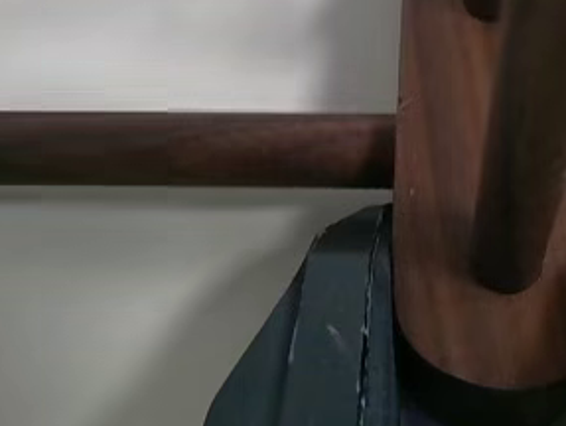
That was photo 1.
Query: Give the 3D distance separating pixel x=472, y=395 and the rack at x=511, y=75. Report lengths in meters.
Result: About 0.035 m, straight-line.
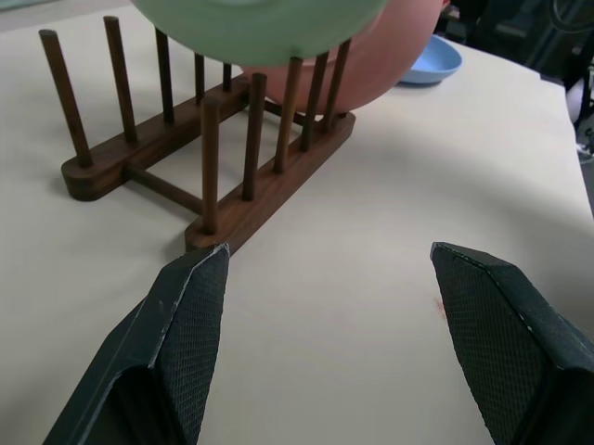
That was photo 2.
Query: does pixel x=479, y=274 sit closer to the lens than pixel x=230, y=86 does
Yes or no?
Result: yes
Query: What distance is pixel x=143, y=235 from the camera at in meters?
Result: It's roughly 0.202 m from the lens.
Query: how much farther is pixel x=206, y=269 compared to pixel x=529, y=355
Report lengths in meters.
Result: Close to 0.023 m.
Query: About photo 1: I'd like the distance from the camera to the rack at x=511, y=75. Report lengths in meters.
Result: It's roughly 0.056 m from the lens.
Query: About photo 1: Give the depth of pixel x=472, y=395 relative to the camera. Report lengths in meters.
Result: Pixel x=472, y=395 sits about 0.076 m away.
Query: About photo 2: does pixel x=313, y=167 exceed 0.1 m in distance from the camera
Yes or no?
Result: yes
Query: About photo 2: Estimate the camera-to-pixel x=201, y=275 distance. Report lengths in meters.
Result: Close to 0.080 m.
